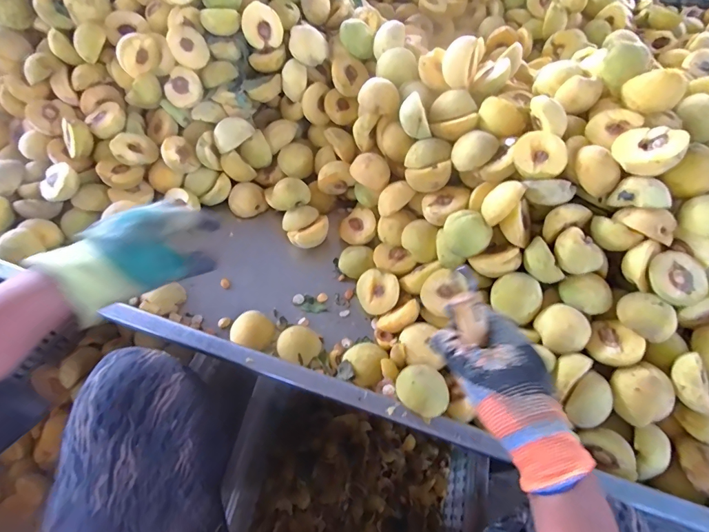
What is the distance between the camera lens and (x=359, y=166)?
0.584 meters

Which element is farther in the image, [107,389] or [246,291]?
[246,291]

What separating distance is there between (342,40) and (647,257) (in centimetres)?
51.9

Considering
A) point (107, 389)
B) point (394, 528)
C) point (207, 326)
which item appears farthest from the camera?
point (394, 528)

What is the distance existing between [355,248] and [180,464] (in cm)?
33.9

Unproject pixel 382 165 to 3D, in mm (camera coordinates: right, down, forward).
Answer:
(40, -145, 574)

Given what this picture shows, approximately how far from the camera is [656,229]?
447 mm

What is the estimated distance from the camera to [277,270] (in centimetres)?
59.7

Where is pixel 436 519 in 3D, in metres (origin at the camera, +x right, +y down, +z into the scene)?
(0.141, 0.435, 0.684)

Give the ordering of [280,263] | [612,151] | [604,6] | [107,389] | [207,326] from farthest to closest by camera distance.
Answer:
[604,6] > [280,263] > [207,326] > [612,151] > [107,389]

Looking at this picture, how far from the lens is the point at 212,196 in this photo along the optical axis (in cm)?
62.4

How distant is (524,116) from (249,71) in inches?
17.18

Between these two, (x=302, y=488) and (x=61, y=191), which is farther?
(x=302, y=488)

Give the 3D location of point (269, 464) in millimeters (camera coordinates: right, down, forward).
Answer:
(-150, 351, 705)

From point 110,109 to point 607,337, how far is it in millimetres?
758

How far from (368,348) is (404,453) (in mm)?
321

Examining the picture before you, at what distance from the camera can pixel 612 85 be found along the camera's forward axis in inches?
20.31

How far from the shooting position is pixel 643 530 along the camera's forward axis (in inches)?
13.80

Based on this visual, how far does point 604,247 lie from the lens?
1.559ft

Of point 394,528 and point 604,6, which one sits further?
point 604,6

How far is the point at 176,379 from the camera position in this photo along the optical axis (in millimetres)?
422

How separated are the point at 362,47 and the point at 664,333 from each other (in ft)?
1.850

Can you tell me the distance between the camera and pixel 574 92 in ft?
1.673
